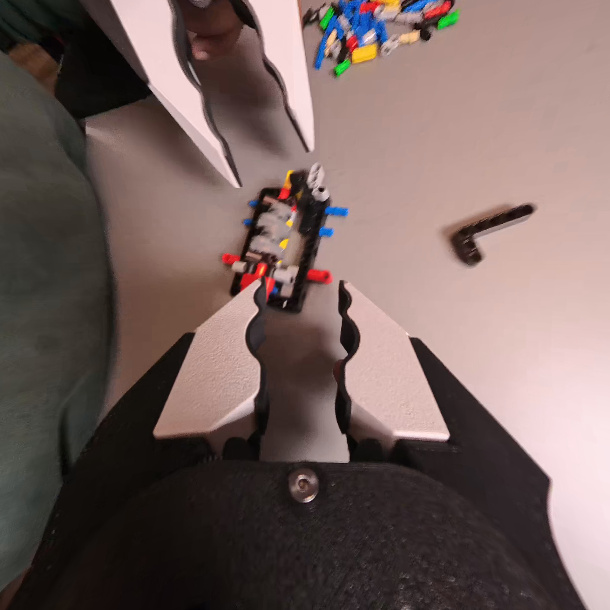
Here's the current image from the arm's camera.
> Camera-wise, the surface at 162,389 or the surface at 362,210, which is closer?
The surface at 162,389
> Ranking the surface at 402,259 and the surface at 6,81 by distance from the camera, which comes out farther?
The surface at 6,81
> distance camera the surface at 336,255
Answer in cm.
17.9 cm
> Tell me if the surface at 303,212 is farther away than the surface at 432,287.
Yes
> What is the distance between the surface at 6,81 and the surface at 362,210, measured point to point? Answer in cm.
31.1 cm
